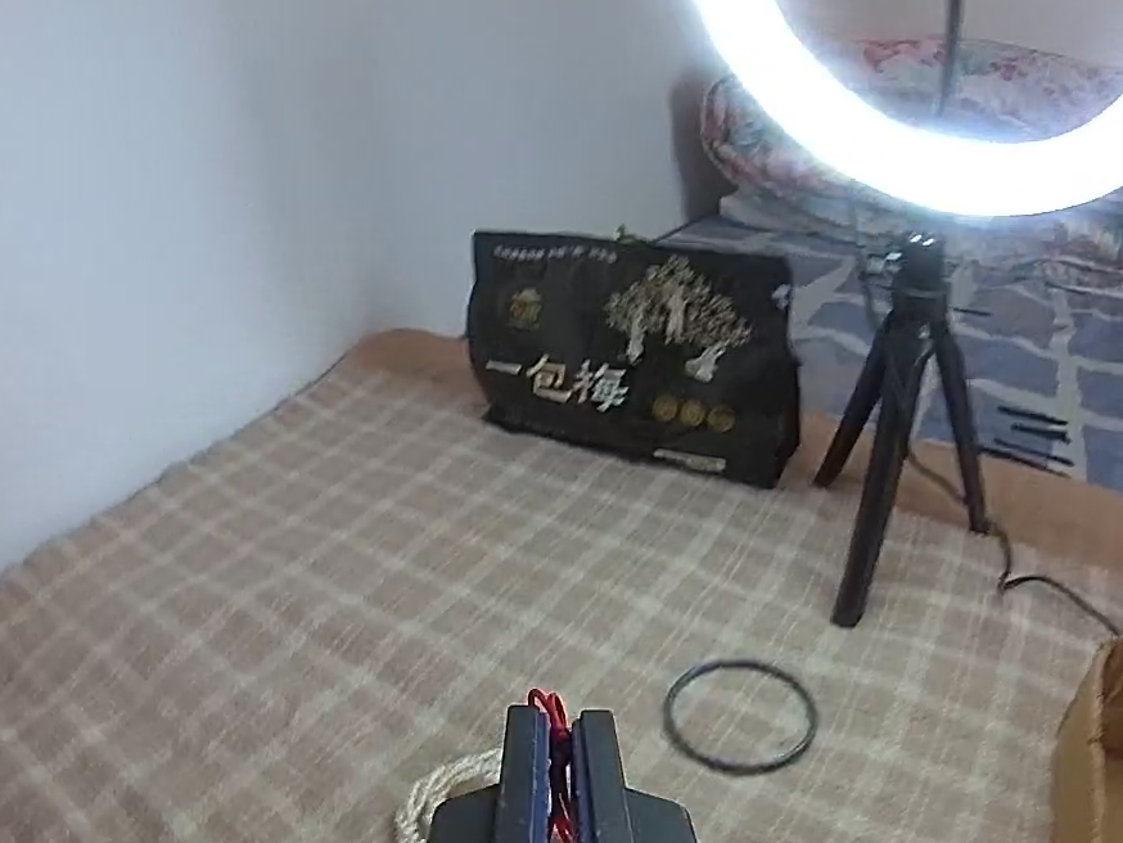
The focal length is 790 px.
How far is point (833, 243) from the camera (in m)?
1.018
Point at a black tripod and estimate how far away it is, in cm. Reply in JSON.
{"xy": [911, 336], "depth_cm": 36.5}
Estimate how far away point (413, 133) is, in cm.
68.3
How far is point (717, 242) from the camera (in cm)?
106.5
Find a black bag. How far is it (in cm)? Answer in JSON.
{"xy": [634, 347], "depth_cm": 50.8}
